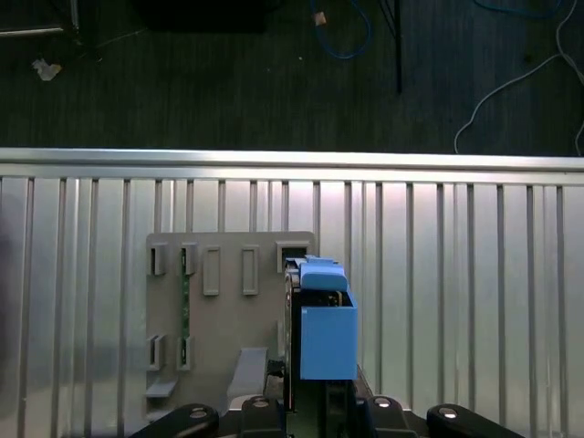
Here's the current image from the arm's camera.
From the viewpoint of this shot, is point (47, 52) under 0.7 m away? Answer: no
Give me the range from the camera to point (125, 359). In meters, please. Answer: 0.441 m
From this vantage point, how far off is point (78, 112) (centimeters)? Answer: 127.3 cm
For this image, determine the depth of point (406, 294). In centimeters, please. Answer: 45.5 cm
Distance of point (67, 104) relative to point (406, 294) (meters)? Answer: 1.352 m
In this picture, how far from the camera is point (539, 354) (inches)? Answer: 18.0 in
